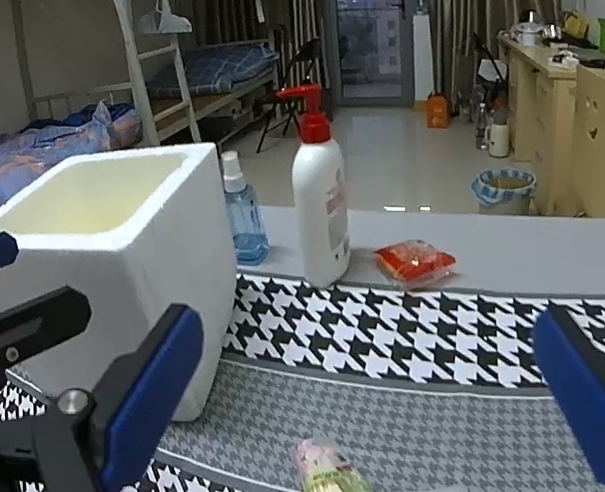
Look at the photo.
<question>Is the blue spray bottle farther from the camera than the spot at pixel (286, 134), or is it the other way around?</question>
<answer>The spot at pixel (286, 134) lies farther out.</answer>
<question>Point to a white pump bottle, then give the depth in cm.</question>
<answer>(319, 193), 40 cm</answer>
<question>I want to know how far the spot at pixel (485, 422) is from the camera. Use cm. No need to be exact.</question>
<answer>Maybe 28 cm.</answer>
